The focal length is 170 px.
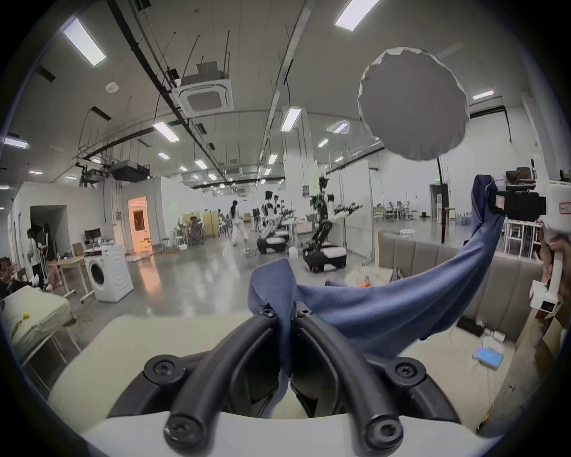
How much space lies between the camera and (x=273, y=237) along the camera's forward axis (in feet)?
13.848

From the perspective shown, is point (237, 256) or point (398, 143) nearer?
point (398, 143)

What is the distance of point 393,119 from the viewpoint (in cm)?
87.3

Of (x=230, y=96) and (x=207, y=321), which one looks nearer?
(x=207, y=321)

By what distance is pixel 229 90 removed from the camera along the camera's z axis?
86.88 inches

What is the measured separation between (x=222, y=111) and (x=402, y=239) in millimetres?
3793

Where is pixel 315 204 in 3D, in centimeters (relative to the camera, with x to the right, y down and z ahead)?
(49.5, -40.2, 272.5)

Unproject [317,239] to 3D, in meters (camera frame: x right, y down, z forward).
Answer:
(0.525, 0.159, 2.740)

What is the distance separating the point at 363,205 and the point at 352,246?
0.973 m

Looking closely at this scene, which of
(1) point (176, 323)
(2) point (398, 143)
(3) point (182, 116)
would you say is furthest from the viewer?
(3) point (182, 116)

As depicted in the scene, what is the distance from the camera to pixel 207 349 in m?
0.572

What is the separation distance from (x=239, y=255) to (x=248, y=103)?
5226 millimetres

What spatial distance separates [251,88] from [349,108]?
3.902 metres

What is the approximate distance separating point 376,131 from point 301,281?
206.3 centimetres

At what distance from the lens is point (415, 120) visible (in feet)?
2.500

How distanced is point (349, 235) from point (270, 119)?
180.53 inches

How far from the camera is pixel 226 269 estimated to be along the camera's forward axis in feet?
10.557

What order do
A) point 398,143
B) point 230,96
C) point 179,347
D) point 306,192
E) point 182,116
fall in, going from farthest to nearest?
1. point 306,192
2. point 182,116
3. point 230,96
4. point 398,143
5. point 179,347

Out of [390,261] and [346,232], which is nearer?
[390,261]

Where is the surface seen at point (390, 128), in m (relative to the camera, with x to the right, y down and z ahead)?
(0.767, -0.735, 0.936)

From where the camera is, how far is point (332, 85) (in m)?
4.056

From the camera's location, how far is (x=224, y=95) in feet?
7.589

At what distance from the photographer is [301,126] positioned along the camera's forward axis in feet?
19.334
